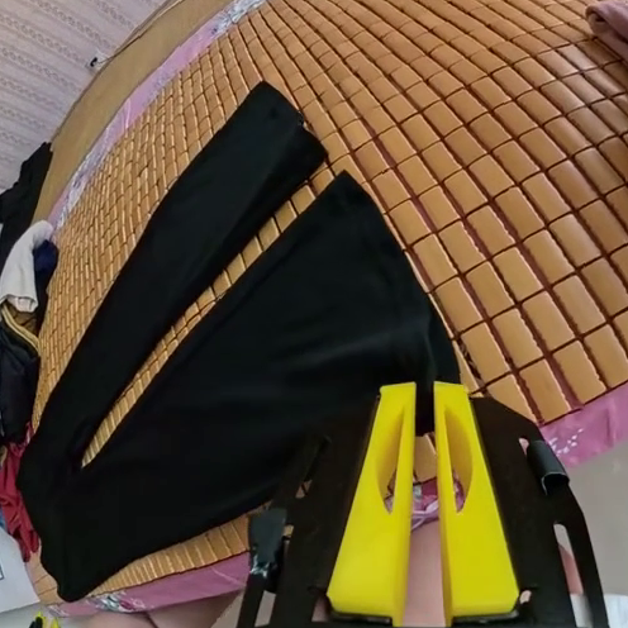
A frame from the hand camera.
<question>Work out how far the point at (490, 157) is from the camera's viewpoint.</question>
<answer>232 millimeters</answer>
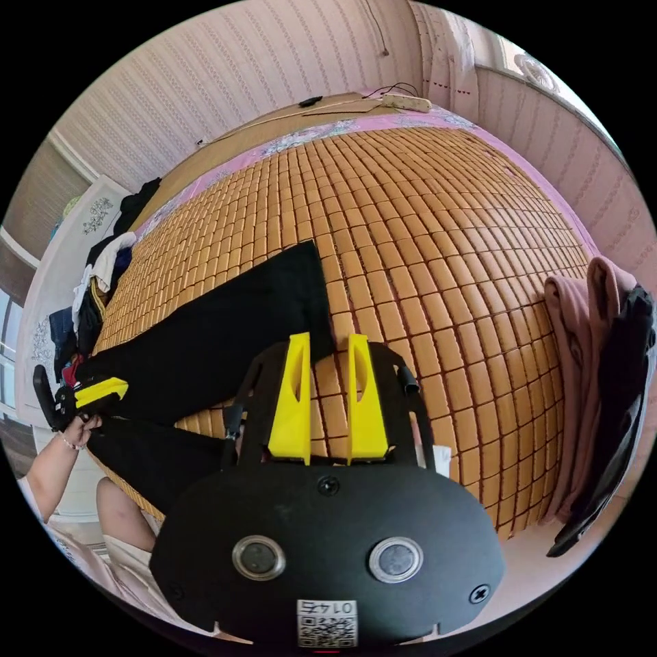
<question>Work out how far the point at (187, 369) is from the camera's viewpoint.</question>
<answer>207 millimeters</answer>
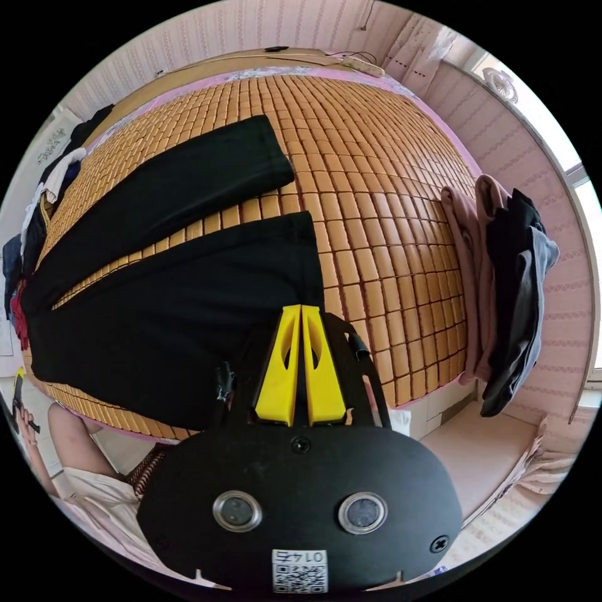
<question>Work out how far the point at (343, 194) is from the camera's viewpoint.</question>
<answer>183 millimeters</answer>
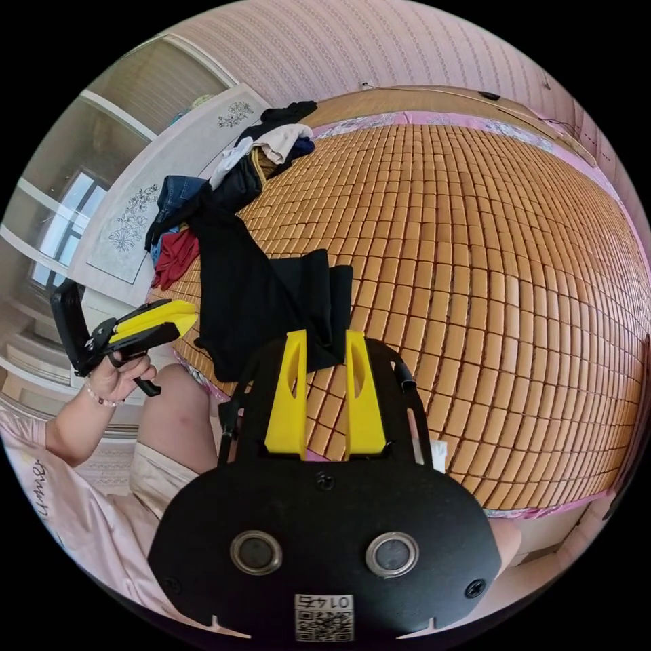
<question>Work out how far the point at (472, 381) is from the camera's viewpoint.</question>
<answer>145 millimeters</answer>
